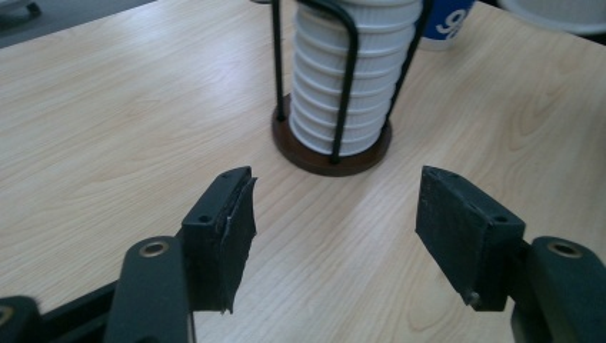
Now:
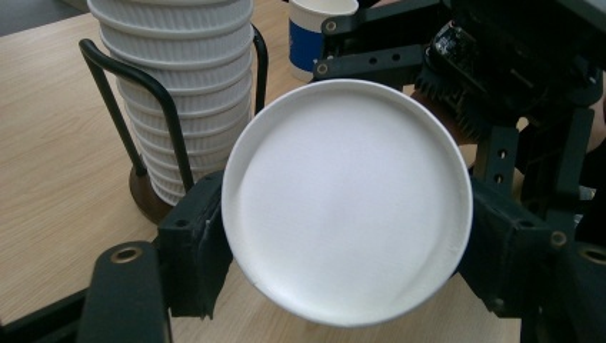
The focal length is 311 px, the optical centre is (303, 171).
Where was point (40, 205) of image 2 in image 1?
[198, 139]
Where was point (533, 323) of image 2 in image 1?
on the gripper
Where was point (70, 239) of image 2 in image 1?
[224, 169]
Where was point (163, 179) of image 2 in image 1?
[311, 119]
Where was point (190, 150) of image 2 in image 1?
[348, 89]
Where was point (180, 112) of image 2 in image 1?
[353, 47]
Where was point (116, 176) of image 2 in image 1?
[255, 121]
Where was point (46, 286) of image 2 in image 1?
hidden
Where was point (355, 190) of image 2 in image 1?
out of view
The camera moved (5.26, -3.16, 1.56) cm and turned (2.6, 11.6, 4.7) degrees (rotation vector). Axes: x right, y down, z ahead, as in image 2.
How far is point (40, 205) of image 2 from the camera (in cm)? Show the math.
In image 1: (198, 139)
Lens distortion: small
Corrected for the turn = (198, 139) rotated by (-2.6, -11.6, -4.7) degrees = (120, 163)
Parallax in x = 120 - 40 = 80 px
Pixels from centre = 120 - 303 = -183 px
Depth = (focal length * move right - pixels from centre * move ahead) / parallax = (311 * 5.26 - (-183) * 1.56) / 80 = (1635.86 - (-285.48)) / 80 = 1921.34 / 80 = 24.0 cm
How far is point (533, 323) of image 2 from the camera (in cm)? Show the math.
In image 1: it moves with the camera, so can't triangulate
Depth ~ 6.9 cm
